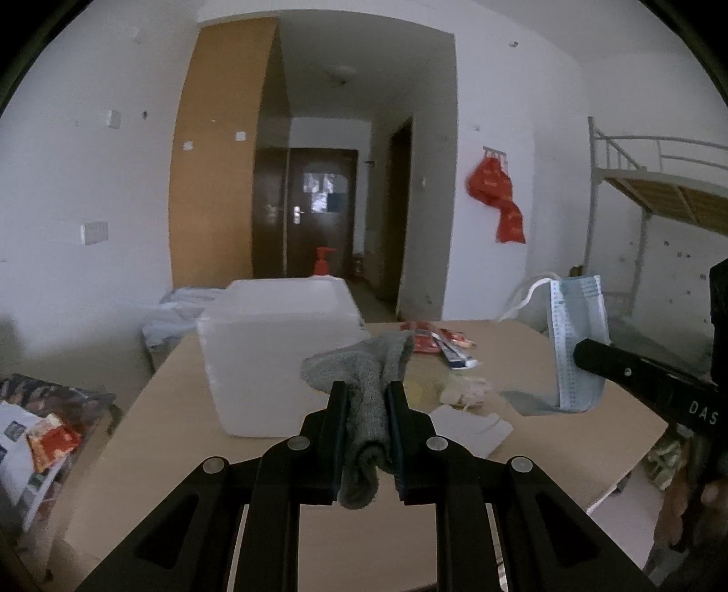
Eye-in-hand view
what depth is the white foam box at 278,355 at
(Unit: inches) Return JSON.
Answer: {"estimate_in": 10.9}
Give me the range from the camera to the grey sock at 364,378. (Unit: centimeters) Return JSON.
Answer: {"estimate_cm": 12.3}
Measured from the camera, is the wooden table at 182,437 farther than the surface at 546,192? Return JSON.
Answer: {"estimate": false}
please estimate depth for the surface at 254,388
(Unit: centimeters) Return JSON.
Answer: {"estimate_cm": 28.7}
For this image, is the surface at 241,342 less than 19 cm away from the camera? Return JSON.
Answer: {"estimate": false}
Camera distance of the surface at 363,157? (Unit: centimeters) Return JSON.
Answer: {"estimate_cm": 372.4}
